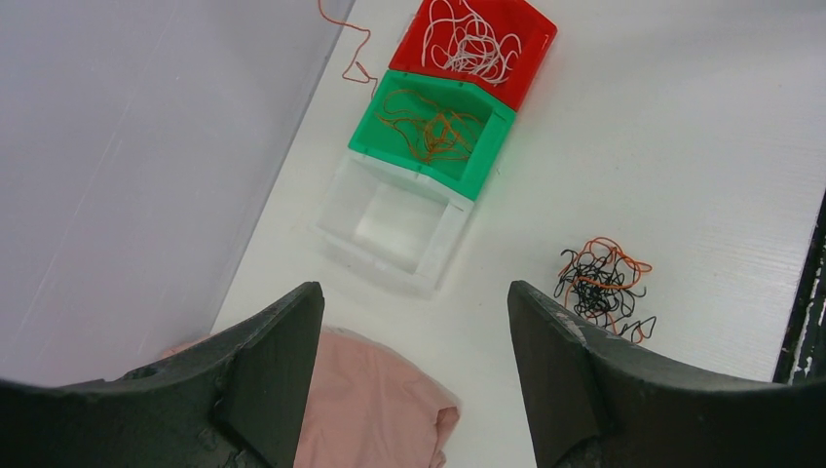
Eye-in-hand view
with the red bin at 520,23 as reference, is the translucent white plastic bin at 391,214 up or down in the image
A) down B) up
A) down
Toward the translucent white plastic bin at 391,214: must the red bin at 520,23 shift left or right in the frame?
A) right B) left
B) left
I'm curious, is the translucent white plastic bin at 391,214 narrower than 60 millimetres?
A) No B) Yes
A) No
